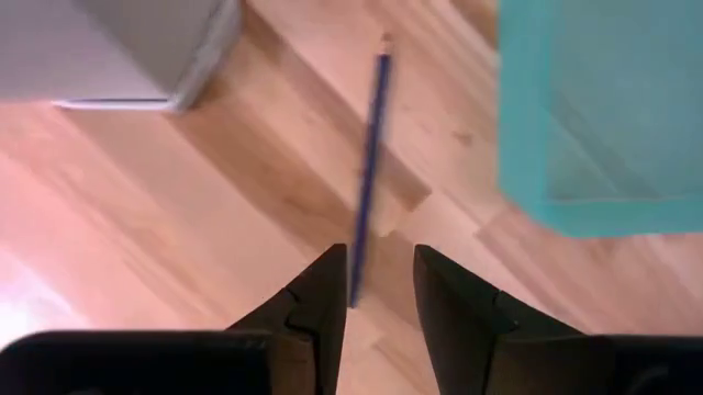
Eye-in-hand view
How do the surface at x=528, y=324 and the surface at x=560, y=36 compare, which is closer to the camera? surface at x=528, y=324
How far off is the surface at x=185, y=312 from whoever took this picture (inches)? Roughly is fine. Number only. 9
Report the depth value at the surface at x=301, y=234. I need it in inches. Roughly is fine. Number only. 9
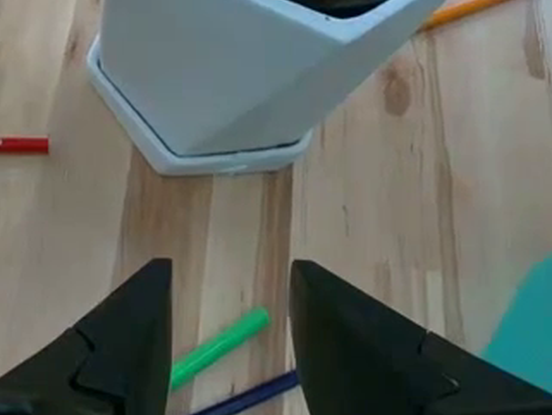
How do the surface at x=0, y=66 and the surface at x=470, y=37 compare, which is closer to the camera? surface at x=0, y=66
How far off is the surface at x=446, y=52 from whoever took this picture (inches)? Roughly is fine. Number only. 15
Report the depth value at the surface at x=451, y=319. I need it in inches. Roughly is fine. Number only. 12
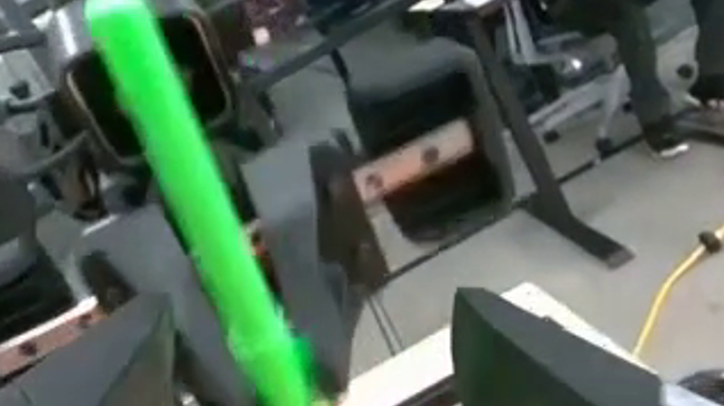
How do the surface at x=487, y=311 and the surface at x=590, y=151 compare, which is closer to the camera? surface at x=487, y=311
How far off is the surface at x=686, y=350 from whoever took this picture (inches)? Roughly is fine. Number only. 77
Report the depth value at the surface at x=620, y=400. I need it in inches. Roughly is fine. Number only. 3
